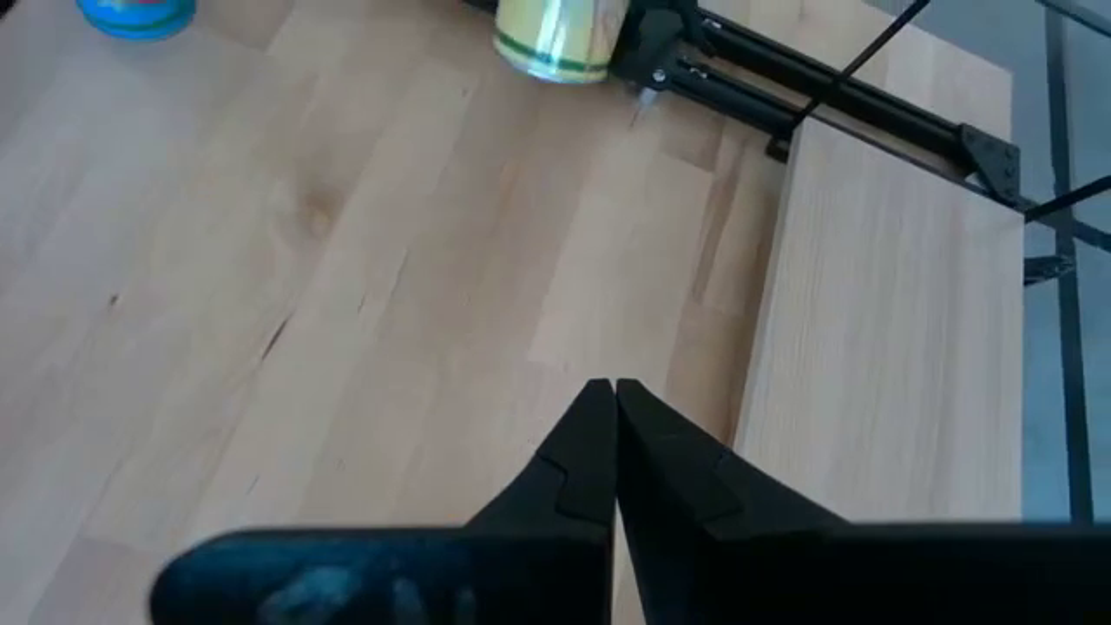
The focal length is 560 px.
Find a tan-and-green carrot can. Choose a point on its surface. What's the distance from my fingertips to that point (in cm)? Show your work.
Where the fingertips would meet: at (609, 404), depth ≈ 10.9 cm
Tan-and-green carrot can: at (558, 33), depth ≈ 27.7 cm
Ahead = object depth - fingertip depth = 27.7 - 10.9 = 16.8 cm
Right of the fingertips ≈ -0.9 cm
Down from the fingertips ≈ -15.4 cm
Distance = √(ahead² + right² + down²) = √(16.8² + (-0.9)² + (-15.4)²) = 22.8 cm
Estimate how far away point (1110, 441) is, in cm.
154.8
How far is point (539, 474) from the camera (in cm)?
6.6
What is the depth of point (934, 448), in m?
0.358
